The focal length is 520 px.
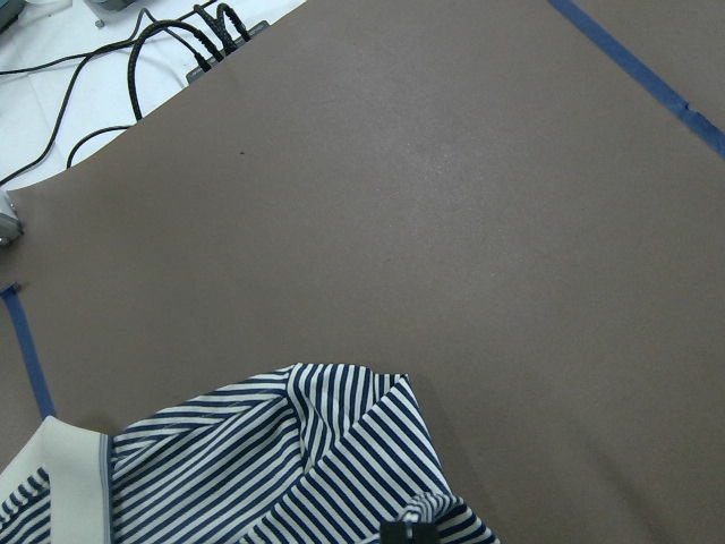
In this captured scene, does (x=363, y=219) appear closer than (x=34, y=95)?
Yes

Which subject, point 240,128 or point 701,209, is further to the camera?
point 240,128

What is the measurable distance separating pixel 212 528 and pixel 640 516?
0.205m

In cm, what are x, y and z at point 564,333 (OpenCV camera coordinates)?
(10.0, 3.2, 26.1)

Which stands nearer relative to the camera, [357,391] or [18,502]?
[357,391]

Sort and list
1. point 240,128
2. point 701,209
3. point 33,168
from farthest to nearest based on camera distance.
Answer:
point 33,168 > point 240,128 > point 701,209

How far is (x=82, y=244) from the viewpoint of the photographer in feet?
1.165

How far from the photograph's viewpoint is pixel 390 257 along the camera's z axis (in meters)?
0.297

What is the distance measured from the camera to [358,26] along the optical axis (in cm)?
35.5

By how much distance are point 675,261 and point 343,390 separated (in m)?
0.178

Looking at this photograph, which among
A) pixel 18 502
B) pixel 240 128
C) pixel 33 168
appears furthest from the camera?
pixel 33 168

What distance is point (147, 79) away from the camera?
529 mm

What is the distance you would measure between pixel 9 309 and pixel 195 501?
0.631 ft

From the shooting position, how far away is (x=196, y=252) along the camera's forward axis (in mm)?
331

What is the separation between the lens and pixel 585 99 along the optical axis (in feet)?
0.978

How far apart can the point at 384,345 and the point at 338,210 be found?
88mm

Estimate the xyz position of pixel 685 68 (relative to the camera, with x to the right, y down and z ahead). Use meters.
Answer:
(0.178, -0.112, 0.289)

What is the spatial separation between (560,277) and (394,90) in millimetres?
156

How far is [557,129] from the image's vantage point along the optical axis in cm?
29.6

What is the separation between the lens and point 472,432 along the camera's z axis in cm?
25.7

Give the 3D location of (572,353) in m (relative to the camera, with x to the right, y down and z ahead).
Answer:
(0.102, 0.041, 0.257)

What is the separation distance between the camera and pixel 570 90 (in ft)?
0.991

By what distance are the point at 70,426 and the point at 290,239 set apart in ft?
0.544
